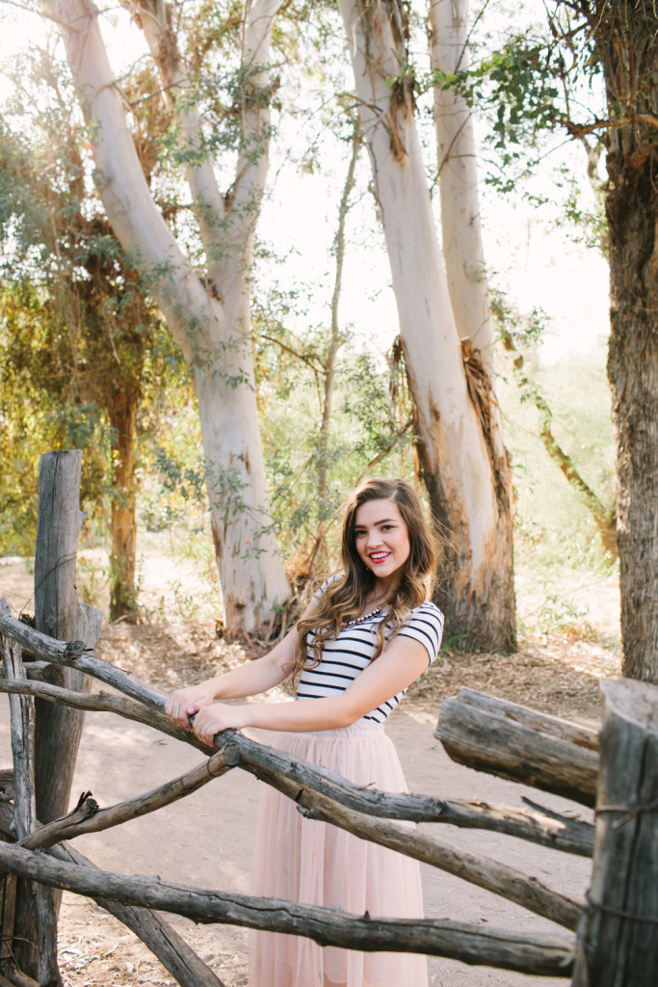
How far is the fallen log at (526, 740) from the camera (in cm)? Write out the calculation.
Opposite edges: (439, 716), (599, 770)
Actual size ≈ 29.0 cm
Apparent size = √((599 - 439)² + (770 - 716)²) = 169 px
Focal length ≈ 780 px
Distance from the camera = focal length × actual size / apparent size = 780 × 29.0 / 169 = 133.8 cm
